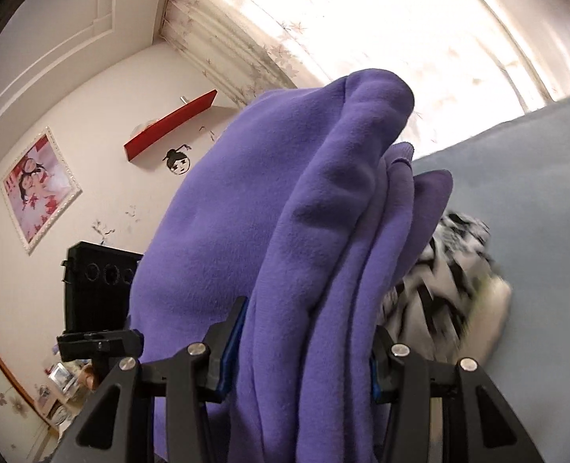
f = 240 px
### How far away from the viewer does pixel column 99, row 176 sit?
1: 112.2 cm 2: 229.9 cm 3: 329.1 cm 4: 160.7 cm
1

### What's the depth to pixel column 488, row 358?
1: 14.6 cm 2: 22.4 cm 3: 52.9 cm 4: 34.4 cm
2

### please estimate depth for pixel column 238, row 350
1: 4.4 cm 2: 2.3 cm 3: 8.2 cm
3

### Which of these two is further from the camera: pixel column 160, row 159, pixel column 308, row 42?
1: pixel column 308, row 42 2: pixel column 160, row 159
2

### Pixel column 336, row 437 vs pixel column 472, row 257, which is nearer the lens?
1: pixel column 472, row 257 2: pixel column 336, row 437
2

